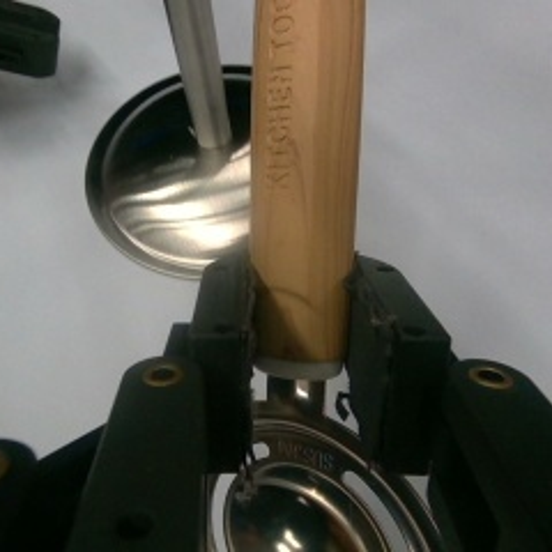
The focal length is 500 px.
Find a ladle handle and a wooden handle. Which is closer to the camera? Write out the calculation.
Ladle handle: at (185, 28), depth ≈ 19.7 cm
Wooden handle: at (307, 65), depth ≈ 9.0 cm
Depths: 9.0 < 19.7
Closer: wooden handle
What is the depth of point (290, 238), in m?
0.093
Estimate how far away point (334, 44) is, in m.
0.090
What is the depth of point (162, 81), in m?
0.304
